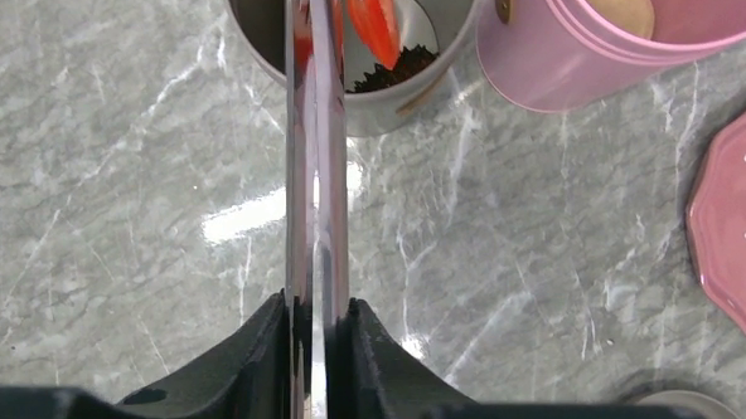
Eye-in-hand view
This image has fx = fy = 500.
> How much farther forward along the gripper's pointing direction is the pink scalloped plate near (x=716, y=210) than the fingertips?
Looks like 15.2 cm.
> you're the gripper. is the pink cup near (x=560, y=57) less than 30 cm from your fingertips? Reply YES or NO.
YES.
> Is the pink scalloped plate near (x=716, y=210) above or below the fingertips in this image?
In the image, the pink scalloped plate near (x=716, y=210) is above the fingertips.
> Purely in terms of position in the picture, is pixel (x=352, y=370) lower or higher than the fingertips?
In the picture, pixel (x=352, y=370) appears lower than the fingertips.
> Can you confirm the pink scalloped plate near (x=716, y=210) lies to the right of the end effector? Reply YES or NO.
YES.
